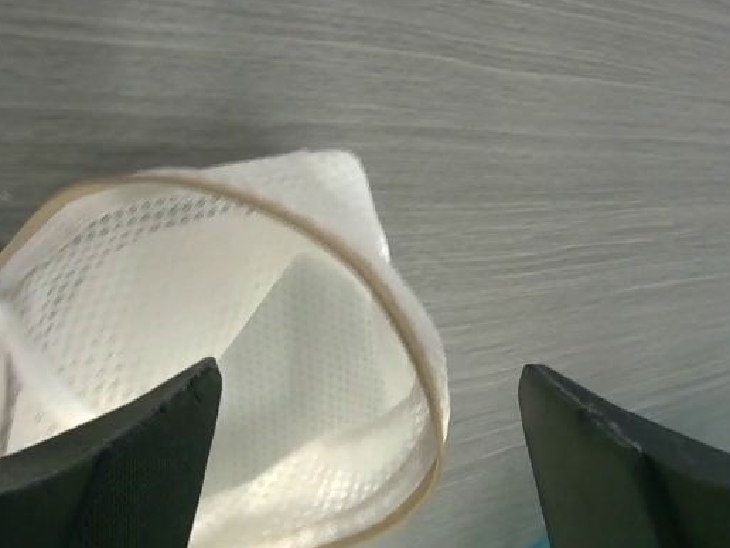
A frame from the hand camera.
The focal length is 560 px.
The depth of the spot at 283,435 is 9.9 inches.
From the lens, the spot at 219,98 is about 8.8 inches away.
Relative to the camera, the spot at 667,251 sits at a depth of 14.5 inches.
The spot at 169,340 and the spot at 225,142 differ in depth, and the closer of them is the spot at 169,340.
